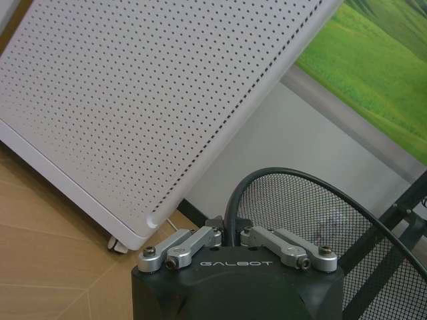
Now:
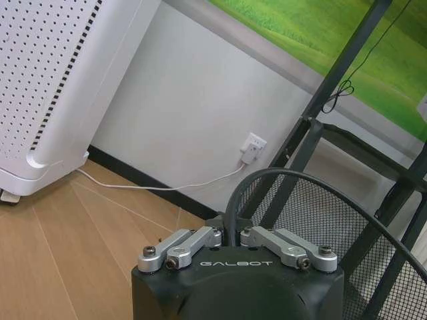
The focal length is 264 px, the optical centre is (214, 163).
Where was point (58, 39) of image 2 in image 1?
[200, 123]
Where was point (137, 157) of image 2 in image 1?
[215, 210]
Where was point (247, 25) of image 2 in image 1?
[346, 104]
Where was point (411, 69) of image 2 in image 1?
out of view
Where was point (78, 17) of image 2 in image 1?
[222, 107]
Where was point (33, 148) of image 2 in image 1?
[154, 210]
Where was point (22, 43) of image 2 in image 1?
[170, 123]
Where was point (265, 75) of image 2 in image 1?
[357, 153]
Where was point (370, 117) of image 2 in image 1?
out of view
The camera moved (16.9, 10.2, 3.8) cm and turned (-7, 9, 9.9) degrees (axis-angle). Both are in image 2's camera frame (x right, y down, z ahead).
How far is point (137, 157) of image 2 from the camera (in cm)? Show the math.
In image 1: (215, 210)
Lens distortion: small
Without the rotation = (215, 210) rotated by (7, -9, -9.9) degrees = (179, 180)
Parallax in x = 179 − 137 = 42 px
Pixels from centre = 179 − 214 = -35 px
Depth = (focal length × move right − pixels from centre × move ahead) ÷ parallax = (264 × 16.9 − (-35) × 3.8) ÷ 42 = (4461.6 − (-133)) ÷ 42 = 4594.6 ÷ 42 = 109.4 cm
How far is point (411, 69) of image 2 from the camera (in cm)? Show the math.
In image 1: out of view, so can't triangulate
Depth ≈ 106.5 cm
